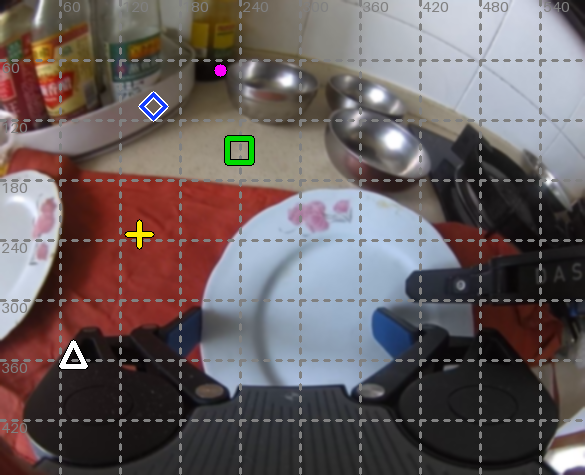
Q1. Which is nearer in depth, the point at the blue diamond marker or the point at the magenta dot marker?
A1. the point at the blue diamond marker

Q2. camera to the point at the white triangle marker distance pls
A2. about 63 millimetres

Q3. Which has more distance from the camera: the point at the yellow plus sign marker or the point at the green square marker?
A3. the point at the green square marker

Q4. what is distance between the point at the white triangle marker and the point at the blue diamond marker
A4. about 265 millimetres

